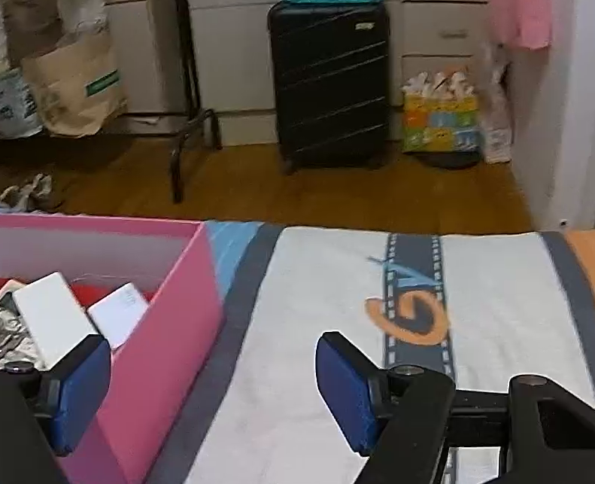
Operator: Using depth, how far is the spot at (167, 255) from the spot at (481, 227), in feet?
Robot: 3.9 ft
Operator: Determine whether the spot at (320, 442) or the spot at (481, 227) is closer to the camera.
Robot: The spot at (320, 442)
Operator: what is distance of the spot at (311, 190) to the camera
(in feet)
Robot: 5.6 ft
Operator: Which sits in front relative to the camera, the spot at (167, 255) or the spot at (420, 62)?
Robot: The spot at (167, 255)
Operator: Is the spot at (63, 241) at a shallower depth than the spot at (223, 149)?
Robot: Yes
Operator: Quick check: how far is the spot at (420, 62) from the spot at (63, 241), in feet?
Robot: 5.1 ft
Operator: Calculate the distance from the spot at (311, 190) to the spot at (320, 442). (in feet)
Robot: 4.4 ft
